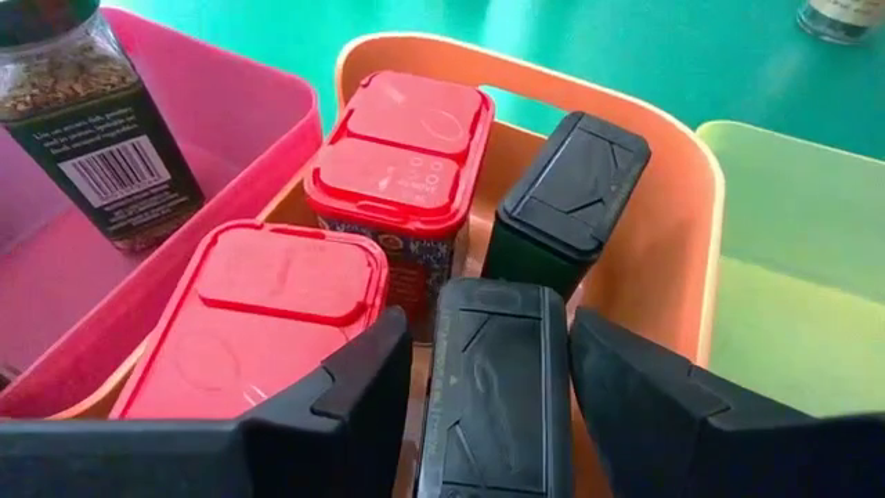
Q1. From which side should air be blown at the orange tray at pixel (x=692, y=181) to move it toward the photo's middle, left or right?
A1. Right

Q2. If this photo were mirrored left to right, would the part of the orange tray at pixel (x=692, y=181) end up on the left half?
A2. Yes

